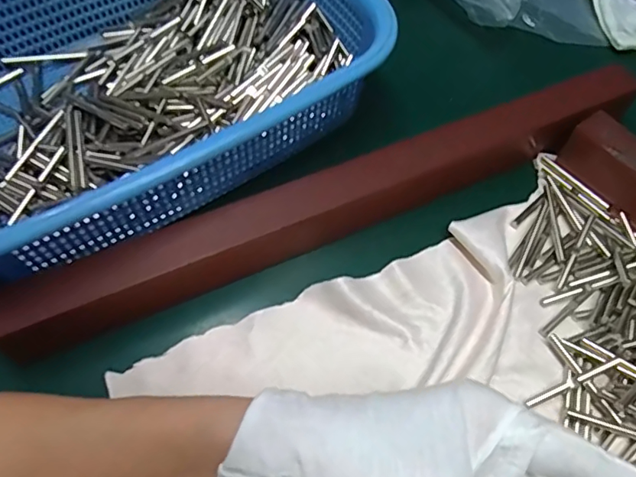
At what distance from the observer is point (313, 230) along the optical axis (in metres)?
0.295

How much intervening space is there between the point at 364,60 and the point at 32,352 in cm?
23.0

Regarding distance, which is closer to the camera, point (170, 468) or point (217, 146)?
point (170, 468)

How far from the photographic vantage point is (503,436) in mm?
177

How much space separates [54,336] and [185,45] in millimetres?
213

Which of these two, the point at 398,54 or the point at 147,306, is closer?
the point at 147,306

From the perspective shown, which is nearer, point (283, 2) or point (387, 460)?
point (387, 460)

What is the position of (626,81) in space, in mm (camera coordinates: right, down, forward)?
(197, -101, 320)

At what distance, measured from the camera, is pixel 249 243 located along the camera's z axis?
0.912 feet

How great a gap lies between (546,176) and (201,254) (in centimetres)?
22.3

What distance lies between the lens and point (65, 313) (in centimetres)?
25.6

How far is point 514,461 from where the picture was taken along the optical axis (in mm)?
174

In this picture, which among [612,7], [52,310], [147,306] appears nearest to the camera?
[52,310]

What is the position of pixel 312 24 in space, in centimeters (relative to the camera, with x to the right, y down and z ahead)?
(-0.3, -14.5, 35.6)

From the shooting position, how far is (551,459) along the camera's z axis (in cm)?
17.2

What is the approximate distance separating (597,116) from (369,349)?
0.199 m

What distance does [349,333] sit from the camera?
28.7cm

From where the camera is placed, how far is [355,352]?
285mm

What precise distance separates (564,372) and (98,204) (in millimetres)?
251

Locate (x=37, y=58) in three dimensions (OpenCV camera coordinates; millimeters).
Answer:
(-192, -124, 375)

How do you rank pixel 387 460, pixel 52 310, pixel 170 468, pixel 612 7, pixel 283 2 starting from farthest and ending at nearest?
pixel 612 7 > pixel 283 2 > pixel 52 310 > pixel 170 468 > pixel 387 460

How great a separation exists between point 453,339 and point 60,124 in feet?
0.880

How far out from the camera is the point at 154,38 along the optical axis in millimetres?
373
